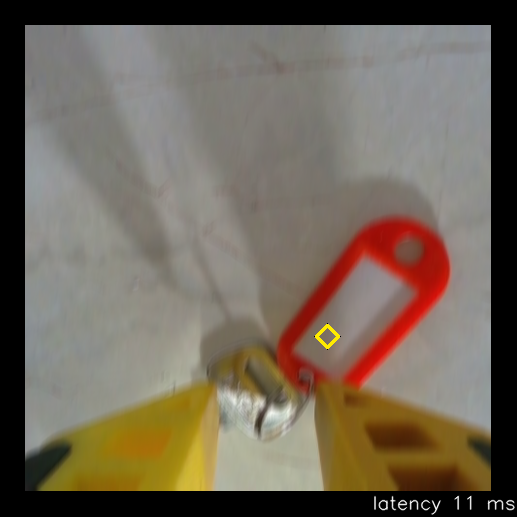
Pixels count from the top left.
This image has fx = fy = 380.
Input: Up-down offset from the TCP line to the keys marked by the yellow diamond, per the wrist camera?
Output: 1.6 cm up in the wrist view.
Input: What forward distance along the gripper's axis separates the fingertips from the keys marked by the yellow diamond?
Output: Roughly 0.6 cm.
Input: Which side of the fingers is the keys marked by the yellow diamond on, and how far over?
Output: 1.5 cm to the right, more or less.
